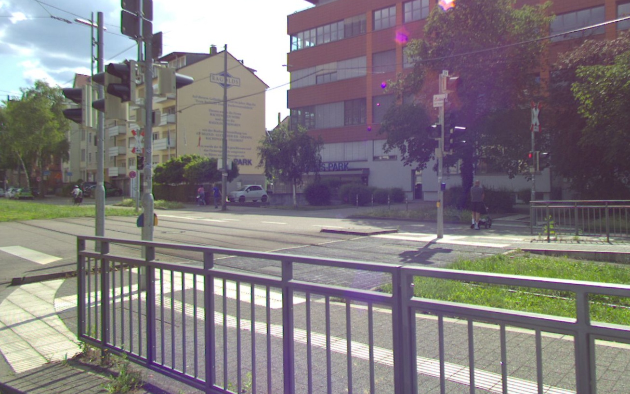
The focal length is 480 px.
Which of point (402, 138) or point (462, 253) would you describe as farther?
point (402, 138)

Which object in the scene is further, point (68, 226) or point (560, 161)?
point (560, 161)

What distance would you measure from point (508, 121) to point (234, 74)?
40.4 metres

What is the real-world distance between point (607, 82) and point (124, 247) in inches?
683

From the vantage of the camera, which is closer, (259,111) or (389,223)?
(389,223)

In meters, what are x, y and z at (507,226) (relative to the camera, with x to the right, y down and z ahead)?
(8.06, 1.20, 19.71)

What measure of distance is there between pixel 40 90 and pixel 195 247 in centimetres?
6333

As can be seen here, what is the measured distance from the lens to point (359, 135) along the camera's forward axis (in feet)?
158

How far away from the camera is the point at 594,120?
18544mm

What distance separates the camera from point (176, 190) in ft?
143

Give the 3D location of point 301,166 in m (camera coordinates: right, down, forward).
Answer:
(-0.83, -1.92, 30.93)

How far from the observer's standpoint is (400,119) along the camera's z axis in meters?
27.0

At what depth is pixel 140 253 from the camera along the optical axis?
37.4 feet

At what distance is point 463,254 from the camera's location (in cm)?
1015

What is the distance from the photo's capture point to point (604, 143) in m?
17.8

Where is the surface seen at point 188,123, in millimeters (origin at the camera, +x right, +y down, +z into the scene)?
(-14905, -8486, 57498)

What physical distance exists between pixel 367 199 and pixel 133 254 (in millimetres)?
25114

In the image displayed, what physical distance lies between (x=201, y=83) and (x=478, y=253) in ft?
174

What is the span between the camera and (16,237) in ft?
50.9

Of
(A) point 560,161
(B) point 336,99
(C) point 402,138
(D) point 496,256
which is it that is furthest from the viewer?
(B) point 336,99

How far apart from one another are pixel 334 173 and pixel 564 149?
92.0ft

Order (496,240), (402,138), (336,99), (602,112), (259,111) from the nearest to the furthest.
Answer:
(496,240)
(602,112)
(402,138)
(336,99)
(259,111)

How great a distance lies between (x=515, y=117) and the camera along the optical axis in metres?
26.4
